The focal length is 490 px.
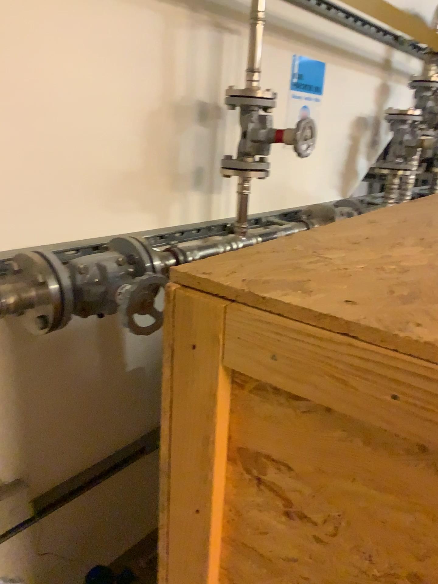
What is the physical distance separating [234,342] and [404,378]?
0.14 meters

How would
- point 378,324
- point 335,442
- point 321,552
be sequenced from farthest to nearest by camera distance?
point 321,552 → point 335,442 → point 378,324

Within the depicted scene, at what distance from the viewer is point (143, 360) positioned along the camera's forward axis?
149 cm

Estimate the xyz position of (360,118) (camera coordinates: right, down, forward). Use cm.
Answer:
(64, -75, 217)

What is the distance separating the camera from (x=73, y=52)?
3.54 feet

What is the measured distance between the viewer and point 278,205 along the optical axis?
1848mm

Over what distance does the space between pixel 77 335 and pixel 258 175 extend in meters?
0.68

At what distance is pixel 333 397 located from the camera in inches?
15.0

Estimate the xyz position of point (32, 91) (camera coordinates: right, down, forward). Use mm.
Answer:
(-396, -414, 1036)

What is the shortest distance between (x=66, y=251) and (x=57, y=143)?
0.28 meters

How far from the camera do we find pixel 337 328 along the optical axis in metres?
0.37

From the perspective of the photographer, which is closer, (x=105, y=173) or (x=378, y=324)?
(x=378, y=324)

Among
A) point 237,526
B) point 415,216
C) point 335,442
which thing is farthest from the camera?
point 415,216

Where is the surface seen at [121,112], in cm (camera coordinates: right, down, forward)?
(-24, -43, 121)

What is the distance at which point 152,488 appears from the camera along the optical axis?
5.62 feet

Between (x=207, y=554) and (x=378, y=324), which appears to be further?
(x=207, y=554)

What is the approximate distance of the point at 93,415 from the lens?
4.62ft

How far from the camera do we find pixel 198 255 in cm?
131

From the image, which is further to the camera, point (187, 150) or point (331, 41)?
point (331, 41)

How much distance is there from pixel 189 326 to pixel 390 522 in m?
0.24

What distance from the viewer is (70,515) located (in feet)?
4.72

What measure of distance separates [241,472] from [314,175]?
5.57 feet

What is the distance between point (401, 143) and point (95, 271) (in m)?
1.76
